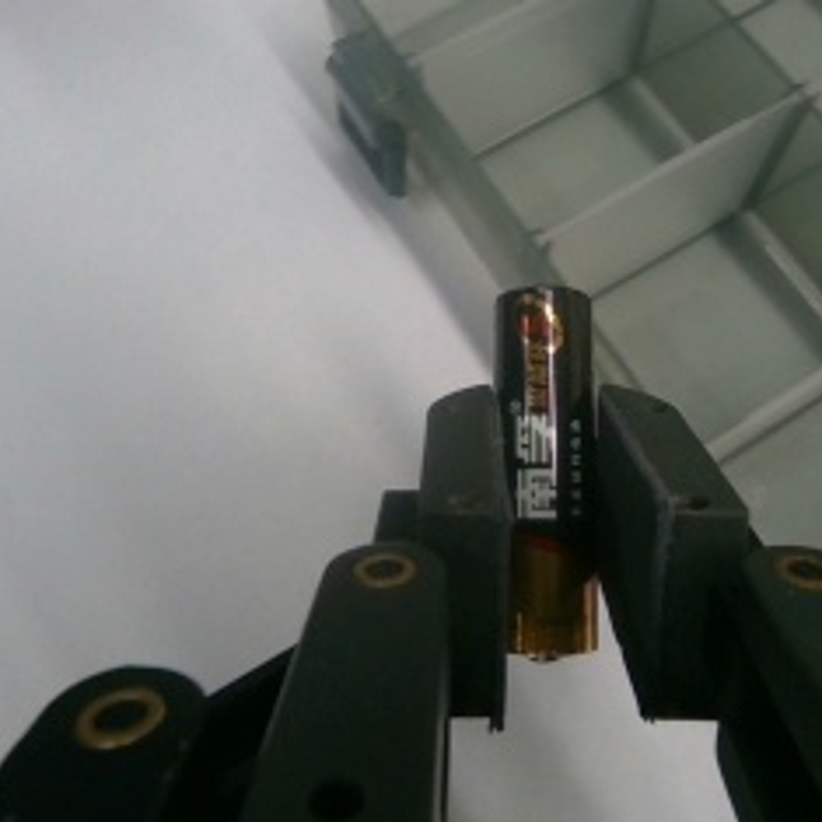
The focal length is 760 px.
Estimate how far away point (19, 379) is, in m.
0.184
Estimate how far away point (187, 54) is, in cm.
21.0
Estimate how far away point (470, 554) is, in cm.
7.4
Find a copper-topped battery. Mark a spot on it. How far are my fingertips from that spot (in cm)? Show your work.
Where the fingertips would meet: pixel (534, 463), depth ≈ 11.2 cm
Copper-topped battery: pixel (543, 369), depth ≈ 9.6 cm
Forward = object depth - fingertip depth = 9.6 - 11.2 = -1.6 cm
Right of the fingertips ≈ 0.0 cm
Down from the fingertips ≈ -1.3 cm
Straight-line distance = sqrt(forward^2 + right^2 + down^2) = sqrt((-1.6)^2 + 0.0^2 + (-1.3)^2) = 2.1 cm
